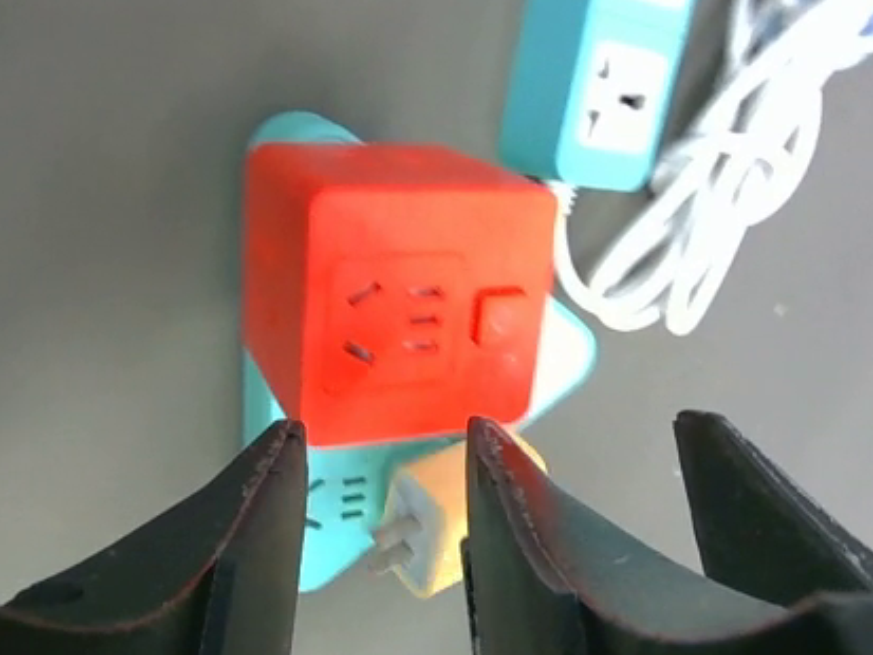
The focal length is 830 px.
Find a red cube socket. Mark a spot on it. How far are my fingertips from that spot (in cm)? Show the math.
Where the fingertips would meet: pixel (383, 435), depth: about 14.9 cm
Red cube socket: pixel (398, 258), depth: about 17.5 cm
Ahead = object depth - fingertip depth = 17.5 - 14.9 = 2.6 cm
Right of the fingertips: about 0.3 cm
Down from the fingertips: about -3.4 cm
Distance = sqrt(ahead^2 + right^2 + down^2) = sqrt(2.6^2 + 0.3^2 + (-3.4)^2) = 4.3 cm
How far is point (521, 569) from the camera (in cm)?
8.3
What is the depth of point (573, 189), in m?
0.304
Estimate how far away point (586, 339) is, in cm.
28.2
